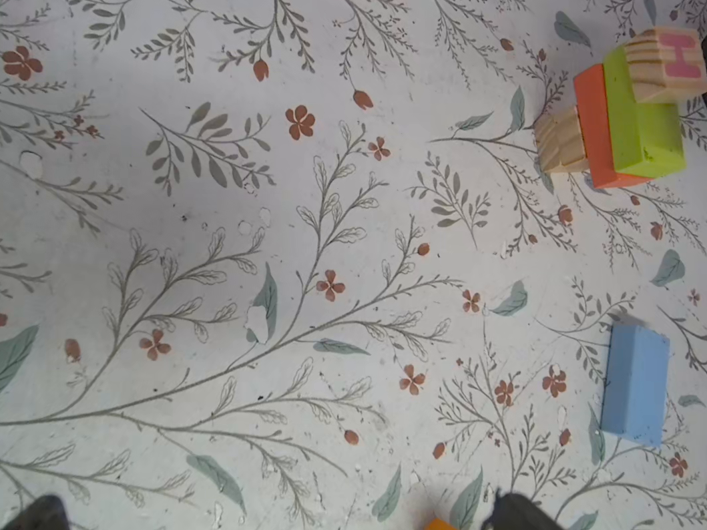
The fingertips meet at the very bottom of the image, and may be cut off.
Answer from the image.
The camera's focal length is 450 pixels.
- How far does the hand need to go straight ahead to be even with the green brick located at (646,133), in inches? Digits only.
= 6.3
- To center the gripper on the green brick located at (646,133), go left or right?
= right
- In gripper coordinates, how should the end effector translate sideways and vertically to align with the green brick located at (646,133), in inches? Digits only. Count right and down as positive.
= (7.0, -1.7)
